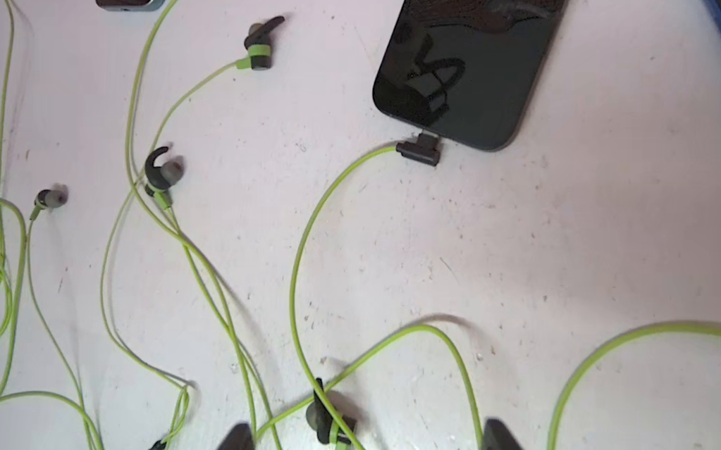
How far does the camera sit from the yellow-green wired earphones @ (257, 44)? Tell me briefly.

Roughly 26.1cm from the viewpoint.

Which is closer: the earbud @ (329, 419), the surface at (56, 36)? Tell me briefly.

Looks like the earbud @ (329, 419).

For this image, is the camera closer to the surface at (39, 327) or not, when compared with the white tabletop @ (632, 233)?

No

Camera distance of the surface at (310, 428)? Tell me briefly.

The camera is 22.7cm from the surface at (310, 428).

